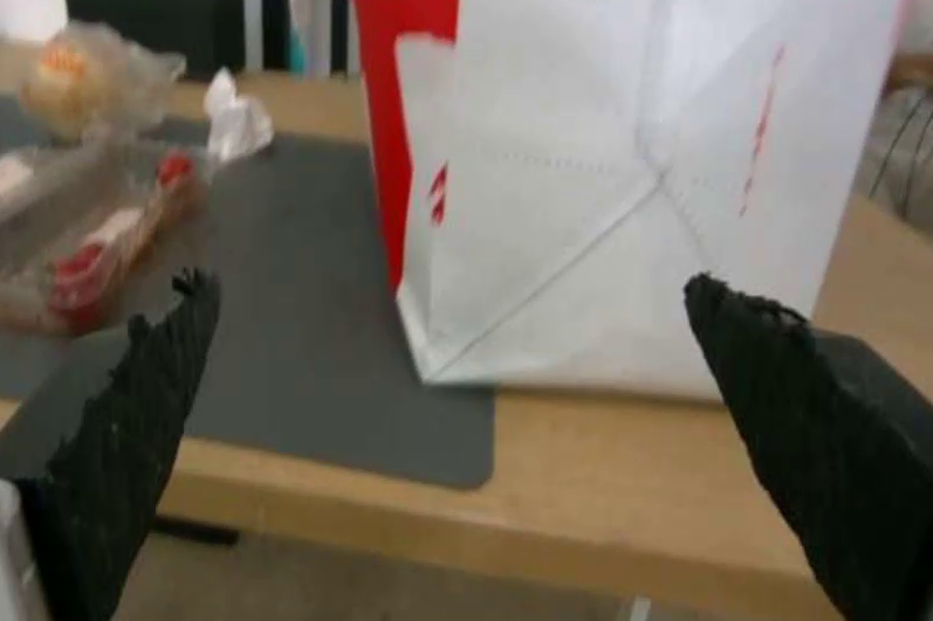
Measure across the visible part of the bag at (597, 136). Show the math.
Actual size ≈ 24.5 cm
Edge pixels: (371, 136), (865, 136)
Apparent size = 865 − 371 = 494 px
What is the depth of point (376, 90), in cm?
30.7
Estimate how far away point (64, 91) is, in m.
0.505
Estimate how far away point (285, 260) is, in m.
0.404
